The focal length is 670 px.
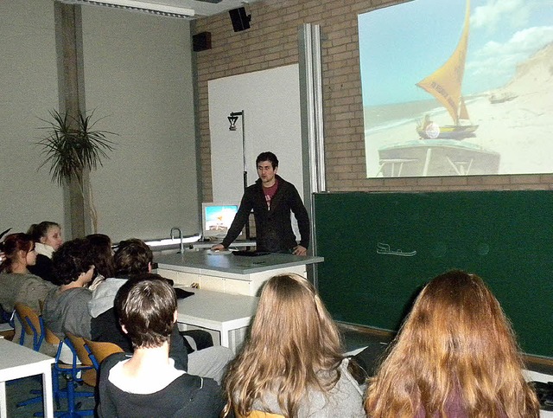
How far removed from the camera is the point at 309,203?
6.32 meters

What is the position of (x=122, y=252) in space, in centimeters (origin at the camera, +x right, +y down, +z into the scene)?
(-87, 24, 376)

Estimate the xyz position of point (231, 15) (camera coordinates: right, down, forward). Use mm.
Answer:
(-536, -2288, 7879)

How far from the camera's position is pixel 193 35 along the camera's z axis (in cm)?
859

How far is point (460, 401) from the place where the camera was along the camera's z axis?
1.63 m

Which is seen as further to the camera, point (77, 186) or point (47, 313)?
point (77, 186)

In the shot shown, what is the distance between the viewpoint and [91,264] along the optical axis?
3.96m

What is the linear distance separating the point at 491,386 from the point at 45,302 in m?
3.04

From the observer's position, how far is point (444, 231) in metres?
5.26

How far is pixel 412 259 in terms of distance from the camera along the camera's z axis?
18.1ft

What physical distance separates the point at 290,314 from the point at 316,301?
105 mm

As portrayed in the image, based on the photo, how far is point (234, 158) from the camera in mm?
8164

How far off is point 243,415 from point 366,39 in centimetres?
502

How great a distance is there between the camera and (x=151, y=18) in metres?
8.21

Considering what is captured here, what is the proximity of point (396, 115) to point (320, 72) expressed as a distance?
827mm

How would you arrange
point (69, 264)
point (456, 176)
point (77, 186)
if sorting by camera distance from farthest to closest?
point (77, 186)
point (456, 176)
point (69, 264)

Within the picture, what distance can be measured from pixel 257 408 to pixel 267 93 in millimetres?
5969

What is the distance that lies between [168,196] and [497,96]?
4.39 m

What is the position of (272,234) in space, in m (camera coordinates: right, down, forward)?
(-0.04, 0.23, 6.06)

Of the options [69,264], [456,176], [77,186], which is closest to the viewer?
[69,264]

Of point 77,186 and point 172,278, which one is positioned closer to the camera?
point 172,278

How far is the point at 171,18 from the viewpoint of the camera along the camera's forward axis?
8375mm

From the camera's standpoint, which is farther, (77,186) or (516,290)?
(77,186)
